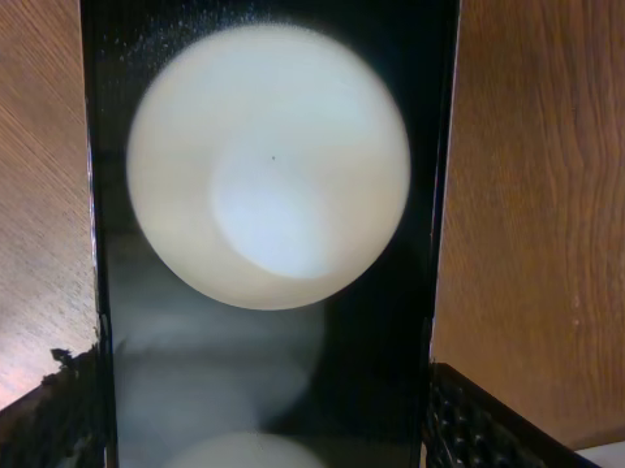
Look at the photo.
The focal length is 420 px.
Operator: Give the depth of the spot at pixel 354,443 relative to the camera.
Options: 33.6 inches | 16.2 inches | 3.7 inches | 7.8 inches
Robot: 3.7 inches
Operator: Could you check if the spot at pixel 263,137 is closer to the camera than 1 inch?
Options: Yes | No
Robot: No
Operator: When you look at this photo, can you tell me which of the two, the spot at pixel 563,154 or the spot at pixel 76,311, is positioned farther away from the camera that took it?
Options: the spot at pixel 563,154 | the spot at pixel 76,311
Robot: the spot at pixel 76,311
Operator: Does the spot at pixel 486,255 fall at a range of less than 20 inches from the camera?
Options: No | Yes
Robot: Yes
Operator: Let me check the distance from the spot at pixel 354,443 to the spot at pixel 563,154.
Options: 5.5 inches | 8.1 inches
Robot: 8.1 inches
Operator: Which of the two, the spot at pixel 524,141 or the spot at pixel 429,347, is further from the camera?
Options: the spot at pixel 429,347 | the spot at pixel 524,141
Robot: the spot at pixel 524,141
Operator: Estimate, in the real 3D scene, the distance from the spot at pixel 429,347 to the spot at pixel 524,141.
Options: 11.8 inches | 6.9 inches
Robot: 6.9 inches
